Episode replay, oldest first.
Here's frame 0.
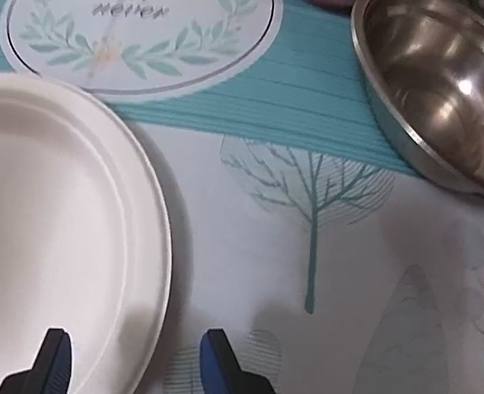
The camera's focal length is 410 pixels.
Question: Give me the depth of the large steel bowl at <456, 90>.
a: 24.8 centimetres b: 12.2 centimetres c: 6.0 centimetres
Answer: a

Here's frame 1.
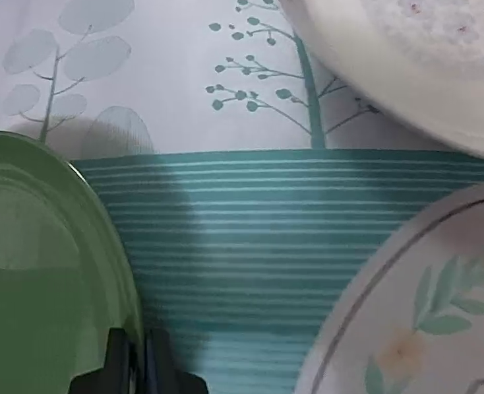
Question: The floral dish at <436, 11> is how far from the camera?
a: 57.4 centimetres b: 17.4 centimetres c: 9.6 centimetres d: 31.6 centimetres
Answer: b

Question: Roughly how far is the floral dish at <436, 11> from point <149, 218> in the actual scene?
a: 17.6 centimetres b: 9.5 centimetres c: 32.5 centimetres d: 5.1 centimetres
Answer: a

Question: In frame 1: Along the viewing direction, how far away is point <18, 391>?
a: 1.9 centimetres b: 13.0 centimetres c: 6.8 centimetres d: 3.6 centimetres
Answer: b

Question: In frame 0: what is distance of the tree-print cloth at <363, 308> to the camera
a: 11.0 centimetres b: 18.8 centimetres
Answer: b

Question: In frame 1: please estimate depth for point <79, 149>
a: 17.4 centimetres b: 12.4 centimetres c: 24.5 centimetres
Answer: a

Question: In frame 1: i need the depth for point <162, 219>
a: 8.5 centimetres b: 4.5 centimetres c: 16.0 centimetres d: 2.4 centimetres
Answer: c

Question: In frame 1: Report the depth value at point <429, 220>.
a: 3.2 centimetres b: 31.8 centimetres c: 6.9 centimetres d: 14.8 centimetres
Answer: d

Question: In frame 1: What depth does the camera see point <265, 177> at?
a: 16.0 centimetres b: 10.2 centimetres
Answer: a

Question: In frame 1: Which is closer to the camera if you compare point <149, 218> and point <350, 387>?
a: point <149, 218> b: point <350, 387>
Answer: b

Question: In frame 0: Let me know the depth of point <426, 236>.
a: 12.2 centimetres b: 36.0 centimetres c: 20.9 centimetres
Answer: c

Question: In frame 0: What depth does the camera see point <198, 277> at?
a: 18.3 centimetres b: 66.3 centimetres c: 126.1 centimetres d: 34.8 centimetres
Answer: a

